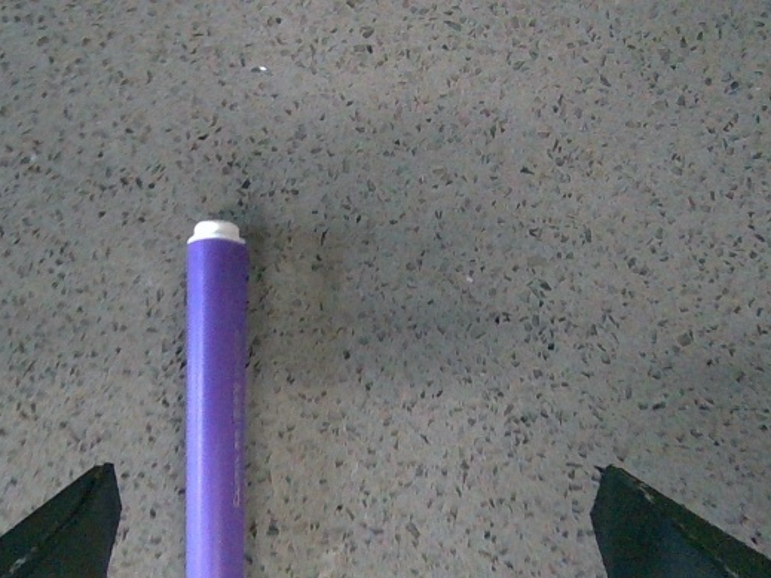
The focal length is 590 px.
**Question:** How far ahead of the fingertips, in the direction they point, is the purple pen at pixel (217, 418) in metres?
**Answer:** It's 0.05 metres.

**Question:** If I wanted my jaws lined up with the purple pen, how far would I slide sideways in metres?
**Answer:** 0.03 metres to the left to line up with the purple pen.

